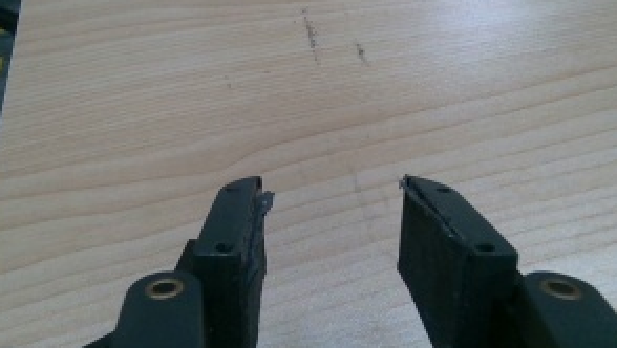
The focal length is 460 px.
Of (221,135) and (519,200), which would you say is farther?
(221,135)

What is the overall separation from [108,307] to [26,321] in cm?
2.8

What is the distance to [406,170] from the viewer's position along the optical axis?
17.9 centimetres

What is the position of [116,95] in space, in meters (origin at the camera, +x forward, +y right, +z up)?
(0.206, -0.089, 0.036)

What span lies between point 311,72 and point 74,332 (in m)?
0.143

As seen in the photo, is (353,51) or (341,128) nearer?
(341,128)

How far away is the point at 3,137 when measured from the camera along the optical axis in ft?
0.640

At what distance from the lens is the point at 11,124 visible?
0.199 metres

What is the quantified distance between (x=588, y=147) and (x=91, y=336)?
0.645ft

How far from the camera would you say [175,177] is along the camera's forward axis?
180 millimetres

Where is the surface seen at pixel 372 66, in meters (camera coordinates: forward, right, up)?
(0.211, 0.029, 0.049)

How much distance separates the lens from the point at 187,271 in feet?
0.252

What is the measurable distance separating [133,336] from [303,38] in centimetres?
18.7

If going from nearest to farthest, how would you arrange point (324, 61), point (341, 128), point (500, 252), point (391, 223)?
1. point (500, 252)
2. point (391, 223)
3. point (341, 128)
4. point (324, 61)

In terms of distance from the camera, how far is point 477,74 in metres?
0.206

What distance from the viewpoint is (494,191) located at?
0.173m

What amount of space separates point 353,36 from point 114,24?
0.124 metres

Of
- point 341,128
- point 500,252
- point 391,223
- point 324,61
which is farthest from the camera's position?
point 324,61

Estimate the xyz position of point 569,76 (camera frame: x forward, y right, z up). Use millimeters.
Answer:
(204, 113, 42)

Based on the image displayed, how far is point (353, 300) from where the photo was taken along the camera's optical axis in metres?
0.151

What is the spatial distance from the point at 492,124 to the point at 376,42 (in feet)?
0.218

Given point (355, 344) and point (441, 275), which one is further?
point (355, 344)

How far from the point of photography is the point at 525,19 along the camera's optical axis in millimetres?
225
